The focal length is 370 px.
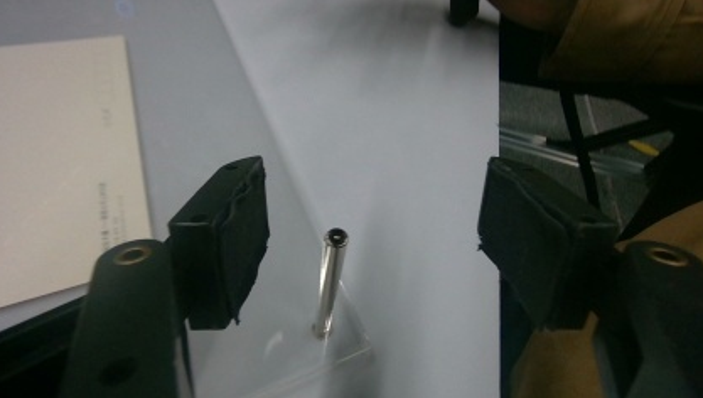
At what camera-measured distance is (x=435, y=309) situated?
159mm

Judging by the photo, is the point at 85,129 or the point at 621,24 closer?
the point at 85,129

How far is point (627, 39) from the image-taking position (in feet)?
0.828

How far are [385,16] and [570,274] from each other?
30.5 cm

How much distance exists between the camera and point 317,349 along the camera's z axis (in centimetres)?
14.3

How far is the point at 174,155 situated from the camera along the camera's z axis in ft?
0.634

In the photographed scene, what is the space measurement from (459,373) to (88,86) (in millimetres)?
254

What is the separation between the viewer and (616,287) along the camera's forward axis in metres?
0.068

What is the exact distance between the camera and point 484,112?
25.3 centimetres

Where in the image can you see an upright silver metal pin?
[331, 282]

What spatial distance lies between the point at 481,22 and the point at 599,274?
0.330 meters

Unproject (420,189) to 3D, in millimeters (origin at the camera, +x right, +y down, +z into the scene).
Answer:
(38, -5, 201)

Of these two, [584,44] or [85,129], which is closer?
[85,129]

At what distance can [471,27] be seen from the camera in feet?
1.085

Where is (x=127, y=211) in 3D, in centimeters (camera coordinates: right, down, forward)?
(-10.5, 0.6, 16.9)

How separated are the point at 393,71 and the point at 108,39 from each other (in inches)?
7.86

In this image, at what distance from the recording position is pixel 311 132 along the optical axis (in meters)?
0.218

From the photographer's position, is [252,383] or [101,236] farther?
[101,236]
